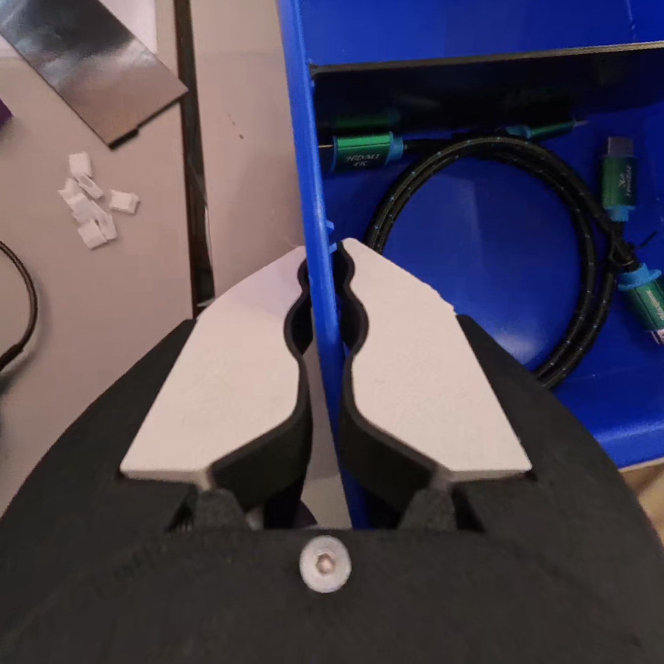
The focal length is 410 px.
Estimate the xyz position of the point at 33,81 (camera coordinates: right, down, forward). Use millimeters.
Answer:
(-210, -177, 263)

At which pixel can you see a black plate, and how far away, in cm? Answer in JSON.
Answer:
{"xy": [62, 36], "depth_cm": 27.2}

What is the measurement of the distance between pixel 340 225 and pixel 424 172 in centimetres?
4.4

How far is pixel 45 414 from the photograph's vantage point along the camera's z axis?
9.14 inches

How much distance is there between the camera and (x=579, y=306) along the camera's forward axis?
0.673 feet

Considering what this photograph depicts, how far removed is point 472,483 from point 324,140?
0.151m

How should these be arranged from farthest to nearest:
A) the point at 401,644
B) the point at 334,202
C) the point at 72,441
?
the point at 334,202, the point at 72,441, the point at 401,644

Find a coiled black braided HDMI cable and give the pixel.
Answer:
(489, 252)

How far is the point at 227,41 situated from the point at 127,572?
0.352 meters

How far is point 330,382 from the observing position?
104mm

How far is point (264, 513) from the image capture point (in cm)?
23.3

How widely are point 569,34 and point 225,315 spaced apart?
0.739 ft

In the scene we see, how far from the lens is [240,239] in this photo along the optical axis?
0.260m

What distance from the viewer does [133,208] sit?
0.855ft

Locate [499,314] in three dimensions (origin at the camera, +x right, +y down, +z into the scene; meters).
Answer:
(0.082, -0.011, 0.204)

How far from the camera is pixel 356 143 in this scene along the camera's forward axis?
16.3 cm

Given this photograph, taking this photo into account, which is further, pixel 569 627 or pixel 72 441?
pixel 72 441

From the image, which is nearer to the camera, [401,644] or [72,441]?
[401,644]

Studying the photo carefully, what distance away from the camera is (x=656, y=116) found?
19.7 centimetres
